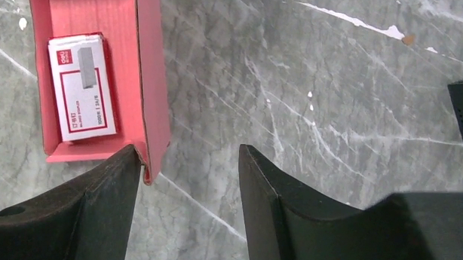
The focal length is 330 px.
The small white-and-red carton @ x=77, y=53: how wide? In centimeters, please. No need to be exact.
4 centimeters
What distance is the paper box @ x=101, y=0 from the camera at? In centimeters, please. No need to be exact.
24 centimeters
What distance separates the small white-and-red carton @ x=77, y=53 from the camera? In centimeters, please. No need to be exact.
23 centimeters
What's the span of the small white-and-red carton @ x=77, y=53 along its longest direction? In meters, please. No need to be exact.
0.07 meters
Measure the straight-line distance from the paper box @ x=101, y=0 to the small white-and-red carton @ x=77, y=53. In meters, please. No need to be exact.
0.05 meters
